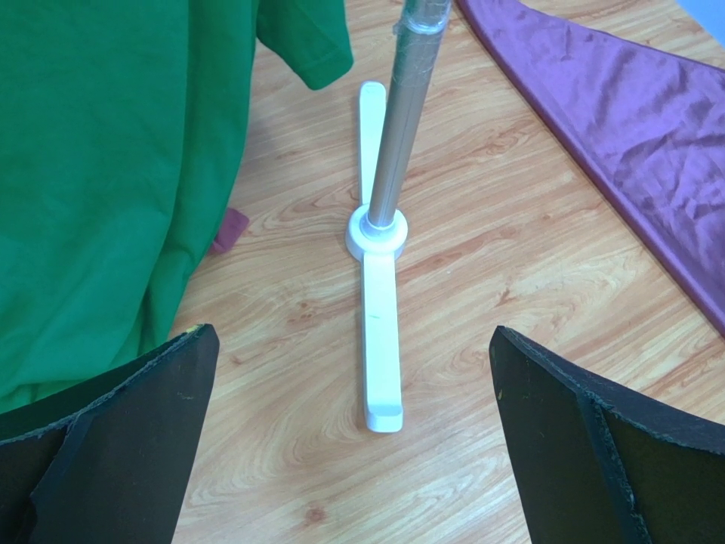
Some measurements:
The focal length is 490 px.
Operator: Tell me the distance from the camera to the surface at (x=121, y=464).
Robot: 89 mm
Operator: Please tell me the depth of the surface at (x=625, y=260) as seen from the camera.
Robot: 517 mm
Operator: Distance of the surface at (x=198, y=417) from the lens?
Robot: 132 mm
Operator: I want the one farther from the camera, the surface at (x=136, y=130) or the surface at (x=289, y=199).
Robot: the surface at (x=289, y=199)
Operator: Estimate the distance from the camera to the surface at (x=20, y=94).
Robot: 267 mm
